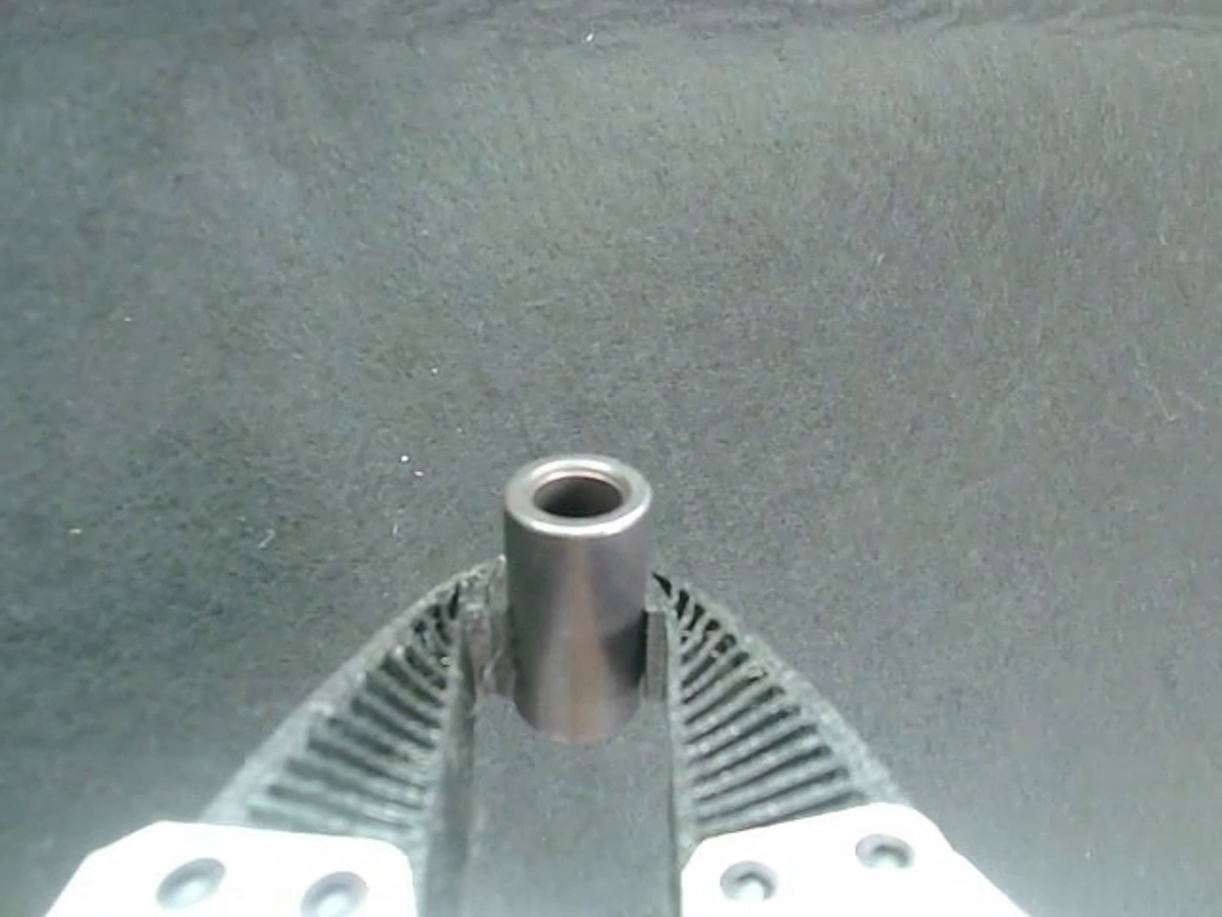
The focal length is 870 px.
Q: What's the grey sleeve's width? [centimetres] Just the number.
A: 1.8
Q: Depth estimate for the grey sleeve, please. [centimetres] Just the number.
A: 11.1
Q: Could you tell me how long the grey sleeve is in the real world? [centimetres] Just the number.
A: 4.0
